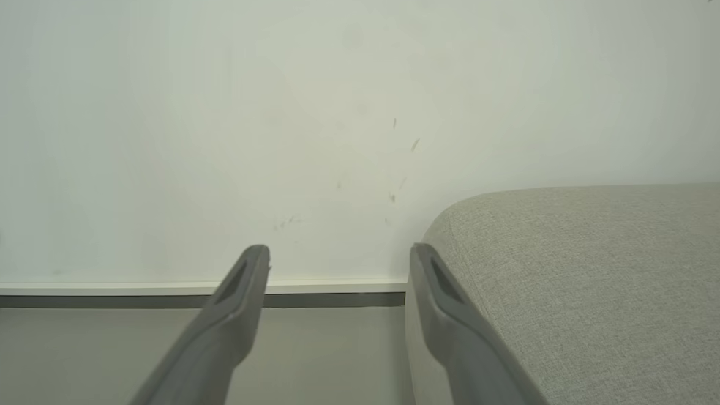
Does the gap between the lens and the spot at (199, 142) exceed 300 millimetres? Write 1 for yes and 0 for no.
1
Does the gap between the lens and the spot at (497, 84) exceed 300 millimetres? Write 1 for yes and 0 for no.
1
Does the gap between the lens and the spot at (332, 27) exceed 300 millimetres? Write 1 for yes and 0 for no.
1
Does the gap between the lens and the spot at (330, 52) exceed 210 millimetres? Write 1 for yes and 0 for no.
1
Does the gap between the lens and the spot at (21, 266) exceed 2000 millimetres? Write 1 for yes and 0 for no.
0
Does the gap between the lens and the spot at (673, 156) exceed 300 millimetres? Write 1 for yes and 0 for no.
1
